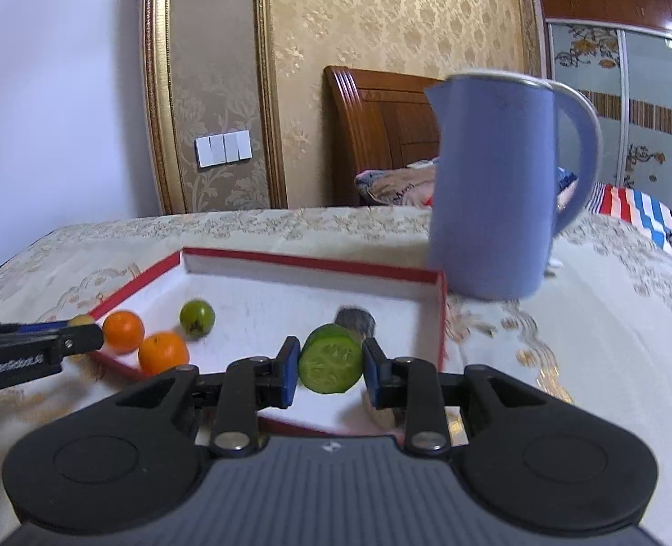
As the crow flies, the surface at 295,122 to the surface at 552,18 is 3.130 meters.
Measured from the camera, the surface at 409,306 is 0.321 meters away.
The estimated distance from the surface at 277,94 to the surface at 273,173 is 0.279 meters.
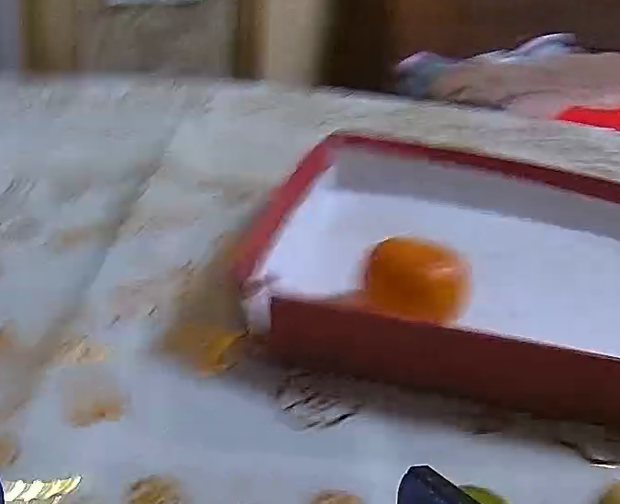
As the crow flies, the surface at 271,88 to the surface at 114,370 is 0.437 meters.
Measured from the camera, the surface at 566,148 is 0.575 meters away.
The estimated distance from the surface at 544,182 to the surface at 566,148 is 0.205 meters.
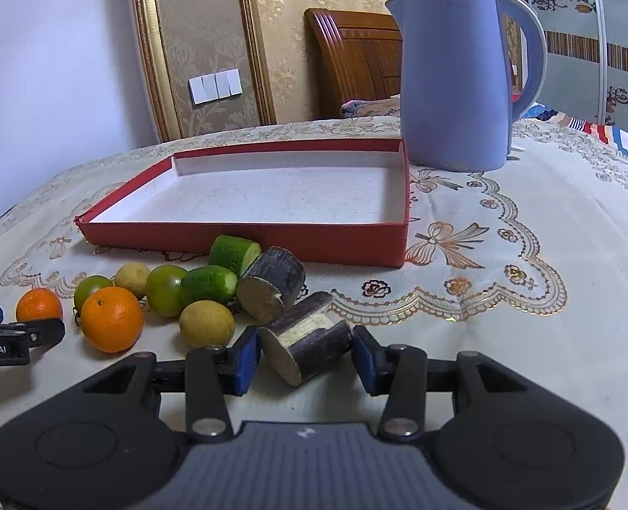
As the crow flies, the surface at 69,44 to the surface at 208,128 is 0.599 meters.
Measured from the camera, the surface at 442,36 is 0.287 meters away.
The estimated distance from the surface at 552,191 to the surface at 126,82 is 1.139 meters.
